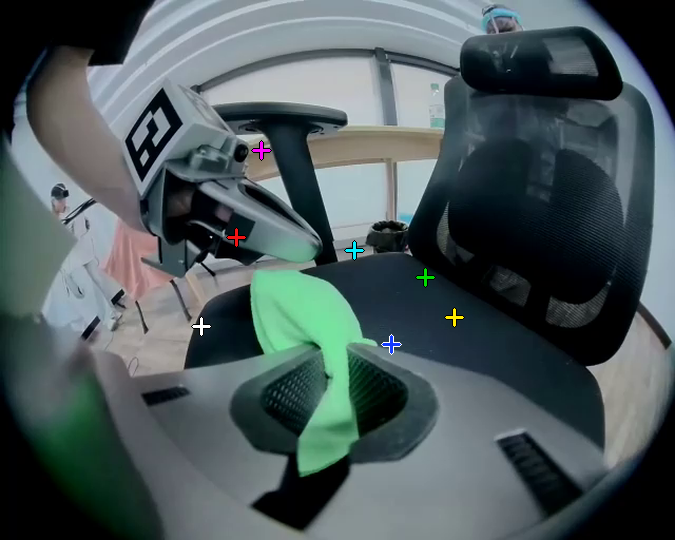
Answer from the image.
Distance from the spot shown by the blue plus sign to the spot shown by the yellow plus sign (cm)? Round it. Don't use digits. ten centimetres
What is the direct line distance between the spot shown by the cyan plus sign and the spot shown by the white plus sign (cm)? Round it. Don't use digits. one hundred forty-three centimetres
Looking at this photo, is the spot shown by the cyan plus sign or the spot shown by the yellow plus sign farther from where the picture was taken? the spot shown by the cyan plus sign
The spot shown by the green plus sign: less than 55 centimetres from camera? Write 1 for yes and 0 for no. 1
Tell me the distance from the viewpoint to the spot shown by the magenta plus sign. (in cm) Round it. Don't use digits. thirty-six centimetres
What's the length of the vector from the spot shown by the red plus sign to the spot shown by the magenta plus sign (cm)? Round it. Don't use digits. forty-three centimetres
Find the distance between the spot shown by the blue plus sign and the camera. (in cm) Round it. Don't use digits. sixteen centimetres
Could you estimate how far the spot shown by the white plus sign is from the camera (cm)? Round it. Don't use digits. sixteen centimetres
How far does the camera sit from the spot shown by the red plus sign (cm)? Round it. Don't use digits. ten centimetres
